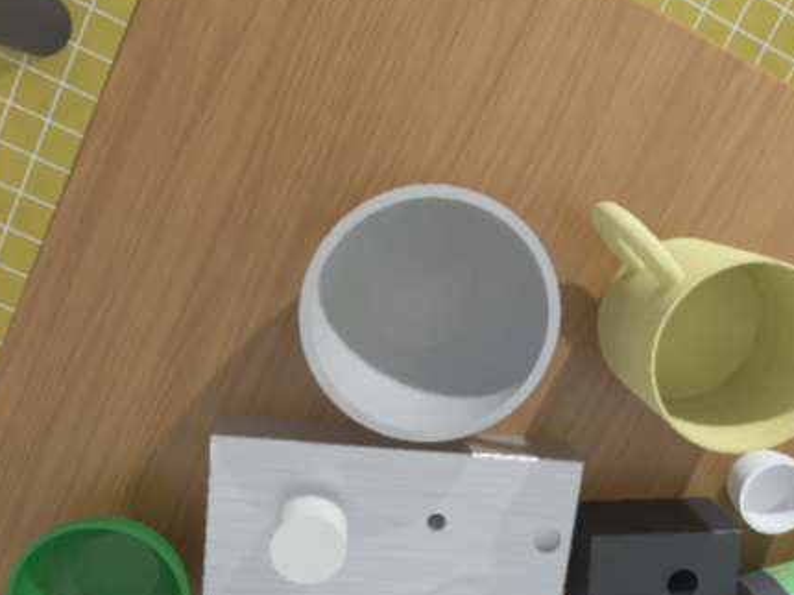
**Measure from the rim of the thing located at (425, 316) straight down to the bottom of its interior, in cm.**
4.7

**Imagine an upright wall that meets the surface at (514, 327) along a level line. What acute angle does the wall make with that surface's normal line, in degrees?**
59

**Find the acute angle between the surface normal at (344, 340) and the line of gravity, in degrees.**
54

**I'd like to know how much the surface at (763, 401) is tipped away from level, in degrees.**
90

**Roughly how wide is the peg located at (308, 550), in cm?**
3.2

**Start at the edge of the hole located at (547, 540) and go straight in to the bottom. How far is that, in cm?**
0.5

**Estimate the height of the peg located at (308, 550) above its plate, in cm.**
2.6

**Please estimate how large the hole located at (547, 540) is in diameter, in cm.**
1.3

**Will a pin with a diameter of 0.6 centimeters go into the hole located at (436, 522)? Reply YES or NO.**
YES

